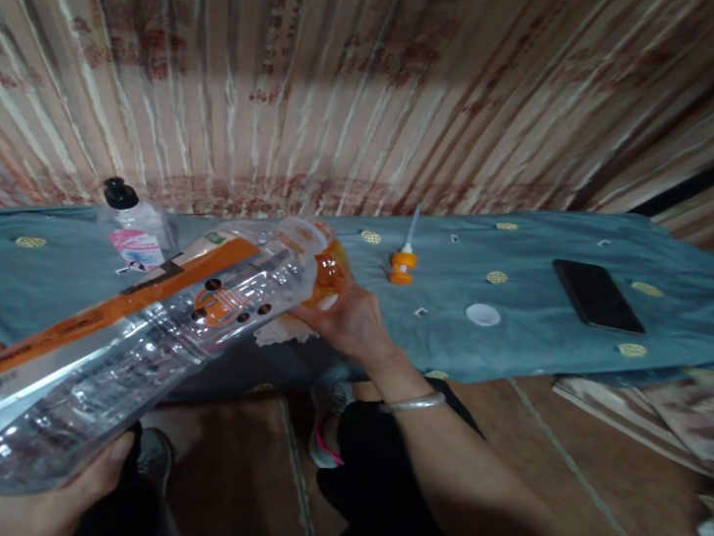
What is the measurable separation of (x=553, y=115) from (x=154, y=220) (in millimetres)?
1194

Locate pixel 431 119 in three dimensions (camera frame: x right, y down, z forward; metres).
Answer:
(0.193, -0.541, 0.951)

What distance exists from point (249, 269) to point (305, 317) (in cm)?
17.9

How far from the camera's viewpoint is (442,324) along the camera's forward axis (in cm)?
51.8

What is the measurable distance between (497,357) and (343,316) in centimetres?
29.0

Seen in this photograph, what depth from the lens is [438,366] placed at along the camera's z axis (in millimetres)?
474

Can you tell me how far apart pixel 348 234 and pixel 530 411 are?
2.686 feet

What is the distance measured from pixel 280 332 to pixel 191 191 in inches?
31.65

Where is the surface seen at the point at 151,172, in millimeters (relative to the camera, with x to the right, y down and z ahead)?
(-589, -379, 782)

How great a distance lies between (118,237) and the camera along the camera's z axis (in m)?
0.291

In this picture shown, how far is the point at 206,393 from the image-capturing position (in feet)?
1.094

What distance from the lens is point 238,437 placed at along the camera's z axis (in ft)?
2.194

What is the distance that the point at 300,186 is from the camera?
3.460ft

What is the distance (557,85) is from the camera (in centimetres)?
101.2

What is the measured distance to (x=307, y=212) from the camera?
1.142 m

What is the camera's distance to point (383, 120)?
91.4 cm

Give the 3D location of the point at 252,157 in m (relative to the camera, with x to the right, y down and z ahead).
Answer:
(-0.297, -0.440, 0.876)
